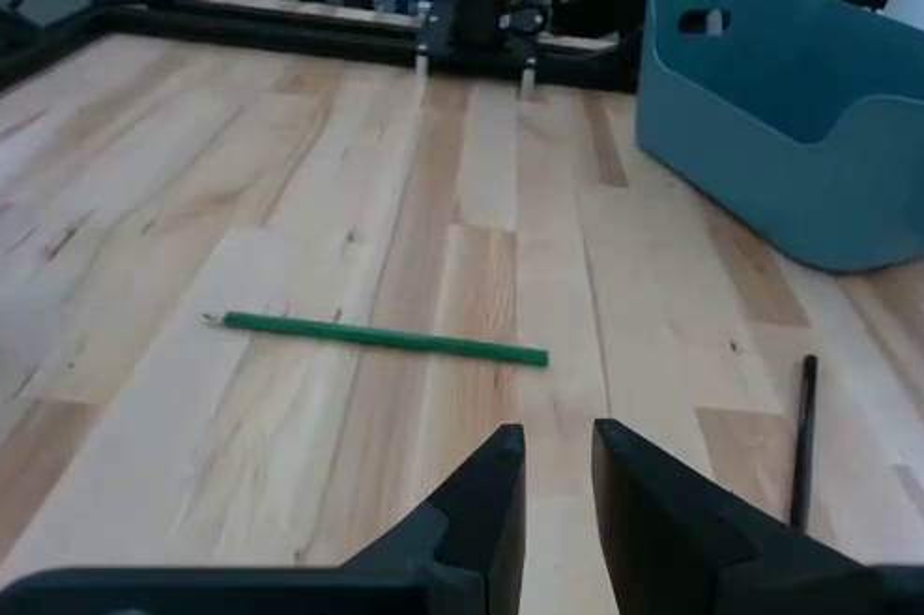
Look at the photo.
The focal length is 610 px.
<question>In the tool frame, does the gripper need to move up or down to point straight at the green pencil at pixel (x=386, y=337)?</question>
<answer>down</answer>
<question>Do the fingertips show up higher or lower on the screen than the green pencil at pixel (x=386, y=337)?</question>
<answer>lower</answer>
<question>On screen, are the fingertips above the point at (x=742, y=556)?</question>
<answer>yes</answer>
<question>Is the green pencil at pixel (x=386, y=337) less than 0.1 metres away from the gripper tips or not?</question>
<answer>no</answer>
